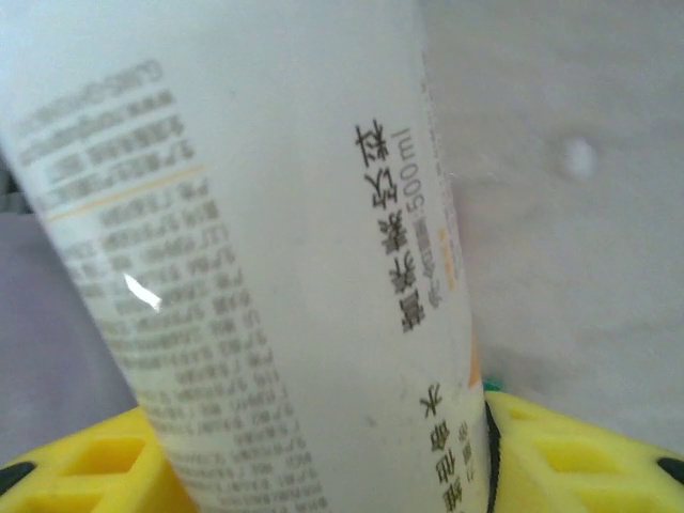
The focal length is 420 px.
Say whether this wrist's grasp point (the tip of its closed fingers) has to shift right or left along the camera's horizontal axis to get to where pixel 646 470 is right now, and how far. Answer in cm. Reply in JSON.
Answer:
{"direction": "right", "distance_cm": 4.2}

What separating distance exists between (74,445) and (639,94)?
478 mm

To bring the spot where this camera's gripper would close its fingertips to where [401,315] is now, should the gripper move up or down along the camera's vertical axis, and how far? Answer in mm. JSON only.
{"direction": "up", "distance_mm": 27}

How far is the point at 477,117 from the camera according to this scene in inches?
16.92

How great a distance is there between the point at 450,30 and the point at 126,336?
0.497 metres

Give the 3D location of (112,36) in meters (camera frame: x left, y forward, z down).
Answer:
(0.025, 0.047, -0.025)

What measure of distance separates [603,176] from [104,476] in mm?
435

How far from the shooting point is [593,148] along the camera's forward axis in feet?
1.264

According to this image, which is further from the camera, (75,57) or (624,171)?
(624,171)

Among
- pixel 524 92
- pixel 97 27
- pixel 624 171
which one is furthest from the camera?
pixel 524 92

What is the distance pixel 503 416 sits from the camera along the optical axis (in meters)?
0.077

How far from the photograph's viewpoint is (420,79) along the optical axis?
0.062 meters

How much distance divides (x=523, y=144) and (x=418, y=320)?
0.406 m

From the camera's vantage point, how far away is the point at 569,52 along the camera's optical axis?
40.5cm

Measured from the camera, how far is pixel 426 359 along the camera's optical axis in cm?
6.1

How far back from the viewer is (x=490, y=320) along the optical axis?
39.8 centimetres

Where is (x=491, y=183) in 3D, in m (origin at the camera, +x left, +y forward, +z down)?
(-0.153, 0.415, -0.074)

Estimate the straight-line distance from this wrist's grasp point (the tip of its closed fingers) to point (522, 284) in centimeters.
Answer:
34.5

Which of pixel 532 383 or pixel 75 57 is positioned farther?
pixel 532 383

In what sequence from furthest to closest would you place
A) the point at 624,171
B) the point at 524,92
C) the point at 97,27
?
the point at 524,92 > the point at 624,171 > the point at 97,27

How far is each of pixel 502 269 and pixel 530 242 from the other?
3.6cm

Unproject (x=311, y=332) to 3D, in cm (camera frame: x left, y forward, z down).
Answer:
(0.3, 5.4, 1.0)

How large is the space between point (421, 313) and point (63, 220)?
0.050 metres

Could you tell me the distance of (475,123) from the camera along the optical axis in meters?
0.430

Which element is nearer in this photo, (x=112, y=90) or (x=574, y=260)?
(x=112, y=90)

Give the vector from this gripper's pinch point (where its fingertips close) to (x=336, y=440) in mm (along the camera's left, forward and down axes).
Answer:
(2, -37, -11)

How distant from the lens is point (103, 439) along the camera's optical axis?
69 millimetres
